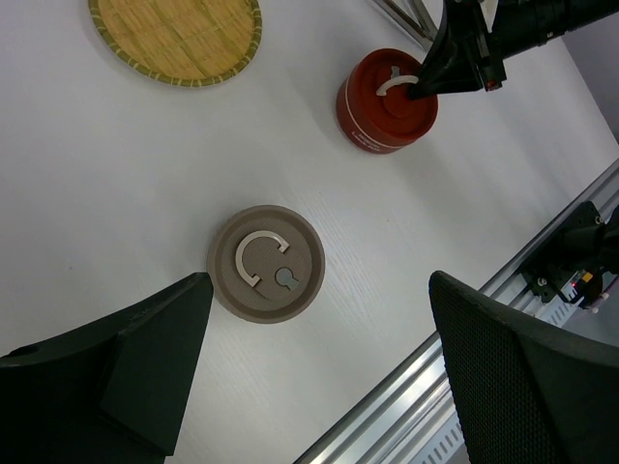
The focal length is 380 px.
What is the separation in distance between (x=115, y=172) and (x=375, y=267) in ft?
1.027

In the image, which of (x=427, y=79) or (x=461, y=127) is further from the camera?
(x=461, y=127)

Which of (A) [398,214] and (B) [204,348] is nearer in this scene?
(B) [204,348]

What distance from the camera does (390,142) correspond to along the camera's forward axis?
0.445m

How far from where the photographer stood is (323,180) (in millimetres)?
466

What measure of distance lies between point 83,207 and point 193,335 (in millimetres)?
309

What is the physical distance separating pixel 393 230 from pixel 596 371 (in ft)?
1.436

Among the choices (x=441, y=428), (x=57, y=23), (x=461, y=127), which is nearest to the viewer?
(x=57, y=23)

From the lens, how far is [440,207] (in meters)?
0.523

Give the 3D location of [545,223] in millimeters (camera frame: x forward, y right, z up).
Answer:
(592, 364, 14)

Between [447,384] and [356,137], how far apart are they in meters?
0.338

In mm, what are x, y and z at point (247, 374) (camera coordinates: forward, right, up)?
(405, -72, -153)

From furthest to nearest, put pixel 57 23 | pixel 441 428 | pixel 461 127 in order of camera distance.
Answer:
pixel 461 127 → pixel 441 428 → pixel 57 23

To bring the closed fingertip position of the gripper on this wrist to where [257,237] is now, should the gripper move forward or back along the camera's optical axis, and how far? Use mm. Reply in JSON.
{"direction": "forward", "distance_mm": 214}

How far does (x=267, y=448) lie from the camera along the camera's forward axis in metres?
0.403

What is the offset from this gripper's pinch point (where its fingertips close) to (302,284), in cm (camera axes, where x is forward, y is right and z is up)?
(23.1, -1.3, -3.3)

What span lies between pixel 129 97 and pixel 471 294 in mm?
407

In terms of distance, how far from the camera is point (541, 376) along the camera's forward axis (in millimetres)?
73

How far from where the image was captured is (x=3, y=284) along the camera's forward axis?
33.9 centimetres

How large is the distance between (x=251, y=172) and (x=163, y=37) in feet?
0.571

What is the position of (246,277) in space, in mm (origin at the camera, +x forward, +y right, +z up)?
(356, -64, -43)

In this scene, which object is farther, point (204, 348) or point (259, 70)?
point (259, 70)

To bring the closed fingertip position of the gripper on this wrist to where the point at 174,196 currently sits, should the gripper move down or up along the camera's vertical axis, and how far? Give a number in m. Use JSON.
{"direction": "up", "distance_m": 0.057}

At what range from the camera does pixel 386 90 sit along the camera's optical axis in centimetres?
43.5

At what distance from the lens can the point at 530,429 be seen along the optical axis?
77 millimetres

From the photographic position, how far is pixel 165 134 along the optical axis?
0.406 meters

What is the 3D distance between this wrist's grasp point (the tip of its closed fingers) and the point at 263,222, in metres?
0.229
